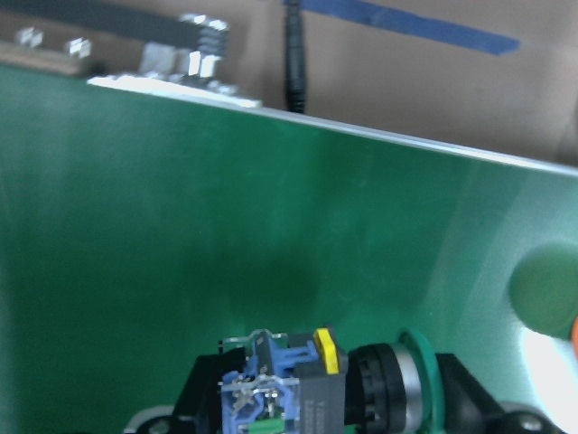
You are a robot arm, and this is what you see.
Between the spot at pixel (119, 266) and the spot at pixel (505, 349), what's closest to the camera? The spot at pixel (119, 266)
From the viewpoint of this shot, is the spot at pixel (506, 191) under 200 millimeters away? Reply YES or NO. YES
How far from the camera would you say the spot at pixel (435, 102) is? 225 millimeters
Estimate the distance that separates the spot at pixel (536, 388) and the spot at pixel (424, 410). 109 millimeters
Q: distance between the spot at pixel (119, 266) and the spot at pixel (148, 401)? 60 millimeters
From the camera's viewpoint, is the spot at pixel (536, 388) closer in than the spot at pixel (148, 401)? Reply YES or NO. NO
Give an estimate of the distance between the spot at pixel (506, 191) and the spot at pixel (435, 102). 80 millimeters
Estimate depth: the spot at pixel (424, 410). 131 millimeters
